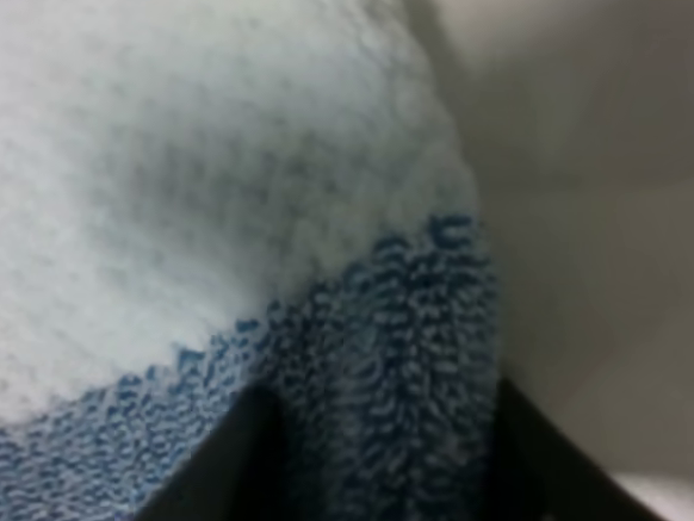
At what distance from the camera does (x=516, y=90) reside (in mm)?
105

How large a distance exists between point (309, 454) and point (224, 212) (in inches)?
1.41

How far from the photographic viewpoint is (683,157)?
0.100 metres

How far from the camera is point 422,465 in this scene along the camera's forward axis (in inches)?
3.58

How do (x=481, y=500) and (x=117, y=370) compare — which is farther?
(x=117, y=370)

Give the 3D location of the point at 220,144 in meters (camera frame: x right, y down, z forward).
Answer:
(-0.018, -0.016, 0.101)

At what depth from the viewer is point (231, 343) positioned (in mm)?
108

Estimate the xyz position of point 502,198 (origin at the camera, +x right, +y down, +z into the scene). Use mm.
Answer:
(24, -9, 110)

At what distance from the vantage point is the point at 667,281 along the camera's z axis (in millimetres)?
105

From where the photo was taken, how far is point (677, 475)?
0.369 ft

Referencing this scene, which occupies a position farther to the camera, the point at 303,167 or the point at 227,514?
the point at 303,167

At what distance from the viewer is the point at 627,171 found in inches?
4.06

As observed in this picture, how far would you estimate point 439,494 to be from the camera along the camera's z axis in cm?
8.6

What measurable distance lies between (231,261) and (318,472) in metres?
0.033

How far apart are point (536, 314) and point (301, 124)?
0.047 meters

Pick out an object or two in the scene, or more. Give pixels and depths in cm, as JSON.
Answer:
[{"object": "towel", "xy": [200, 153], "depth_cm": 10.2}]

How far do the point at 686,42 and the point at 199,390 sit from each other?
3.33 inches
